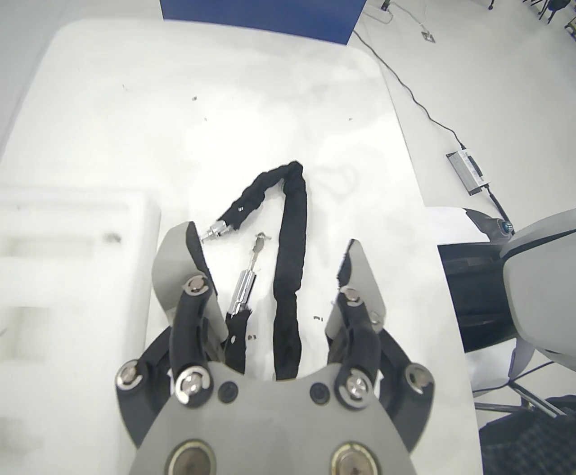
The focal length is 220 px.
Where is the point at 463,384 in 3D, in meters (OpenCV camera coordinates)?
(0.252, 0.192, 0.267)

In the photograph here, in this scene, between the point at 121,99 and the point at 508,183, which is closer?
the point at 121,99

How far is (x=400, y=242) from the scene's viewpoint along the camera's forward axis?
1.030 ft

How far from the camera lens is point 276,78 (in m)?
0.363

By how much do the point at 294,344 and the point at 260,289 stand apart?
0.234ft

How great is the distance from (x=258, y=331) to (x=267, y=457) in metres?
0.202

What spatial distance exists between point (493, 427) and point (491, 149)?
1832mm

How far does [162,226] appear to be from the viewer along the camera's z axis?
0.846 feet

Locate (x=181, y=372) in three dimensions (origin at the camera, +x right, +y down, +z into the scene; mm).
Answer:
(-27, 38, 61)

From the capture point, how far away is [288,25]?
42.3cm

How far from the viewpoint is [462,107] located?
151.9 centimetres

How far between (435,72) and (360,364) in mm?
2403

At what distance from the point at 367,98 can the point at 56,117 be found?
19.63 inches

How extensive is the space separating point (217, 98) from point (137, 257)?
0.885ft

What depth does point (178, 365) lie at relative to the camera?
0.063 m

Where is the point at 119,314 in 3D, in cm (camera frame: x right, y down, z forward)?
(-14.3, 6.6, 19.0)

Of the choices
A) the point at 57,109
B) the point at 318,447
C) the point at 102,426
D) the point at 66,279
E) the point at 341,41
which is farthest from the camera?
the point at 341,41

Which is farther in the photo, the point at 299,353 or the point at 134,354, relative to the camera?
the point at 299,353

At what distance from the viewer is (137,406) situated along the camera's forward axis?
0.196ft

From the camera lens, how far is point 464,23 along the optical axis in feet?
6.773

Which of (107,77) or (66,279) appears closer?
(66,279)

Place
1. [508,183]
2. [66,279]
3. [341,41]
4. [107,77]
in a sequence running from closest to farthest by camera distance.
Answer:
[66,279] → [107,77] → [341,41] → [508,183]

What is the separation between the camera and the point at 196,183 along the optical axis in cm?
28.1
